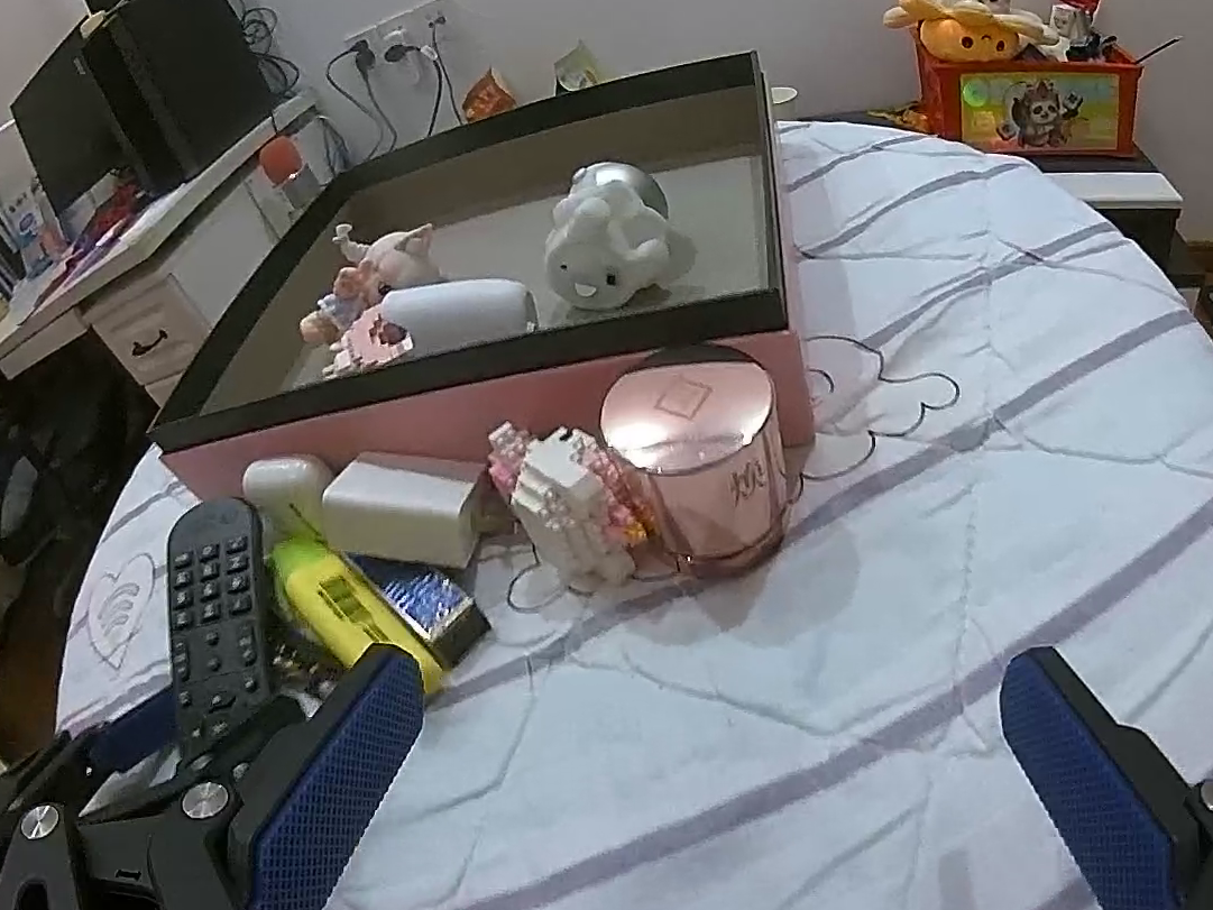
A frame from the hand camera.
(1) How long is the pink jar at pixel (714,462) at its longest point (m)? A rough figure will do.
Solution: 0.06 m
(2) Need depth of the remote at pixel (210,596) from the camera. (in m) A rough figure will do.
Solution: 0.20 m
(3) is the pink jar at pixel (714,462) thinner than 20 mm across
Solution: no
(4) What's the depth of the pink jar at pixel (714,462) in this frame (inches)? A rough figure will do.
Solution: 7 in
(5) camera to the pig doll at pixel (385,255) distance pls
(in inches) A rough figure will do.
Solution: 12 in
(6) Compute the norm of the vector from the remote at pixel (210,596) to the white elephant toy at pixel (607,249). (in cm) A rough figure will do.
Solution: 20 cm
